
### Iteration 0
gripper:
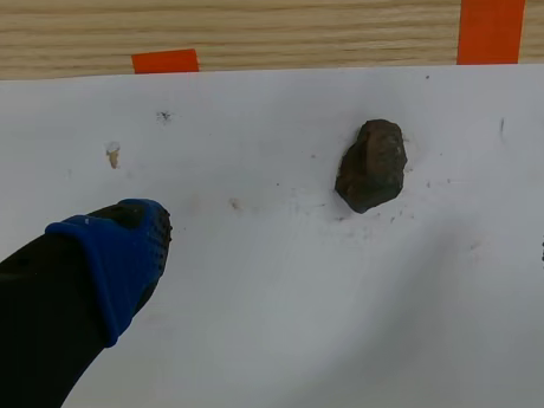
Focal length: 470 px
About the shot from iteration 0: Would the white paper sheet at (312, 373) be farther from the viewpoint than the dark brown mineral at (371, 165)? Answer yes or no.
Yes

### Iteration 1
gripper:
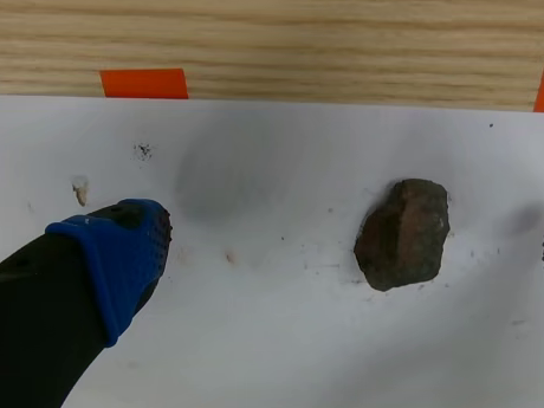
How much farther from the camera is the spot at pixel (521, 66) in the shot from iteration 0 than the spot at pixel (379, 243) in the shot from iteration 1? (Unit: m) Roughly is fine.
0.03 m
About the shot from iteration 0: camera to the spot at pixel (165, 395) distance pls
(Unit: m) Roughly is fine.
Roughly 0.19 m
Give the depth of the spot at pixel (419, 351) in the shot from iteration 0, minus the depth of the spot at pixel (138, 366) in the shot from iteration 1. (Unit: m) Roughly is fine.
0.03 m
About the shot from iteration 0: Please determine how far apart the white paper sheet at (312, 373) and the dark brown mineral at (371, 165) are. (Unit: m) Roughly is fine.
Roughly 0.09 m
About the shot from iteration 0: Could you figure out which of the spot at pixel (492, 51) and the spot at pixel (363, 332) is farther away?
The spot at pixel (363, 332)
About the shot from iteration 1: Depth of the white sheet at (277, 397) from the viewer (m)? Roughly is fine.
Roughly 0.15 m
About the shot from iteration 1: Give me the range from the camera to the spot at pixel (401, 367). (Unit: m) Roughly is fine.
Roughly 0.14 m
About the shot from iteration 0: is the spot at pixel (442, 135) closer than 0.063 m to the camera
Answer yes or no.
No
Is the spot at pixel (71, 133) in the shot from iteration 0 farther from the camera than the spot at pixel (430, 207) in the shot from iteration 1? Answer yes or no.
Yes
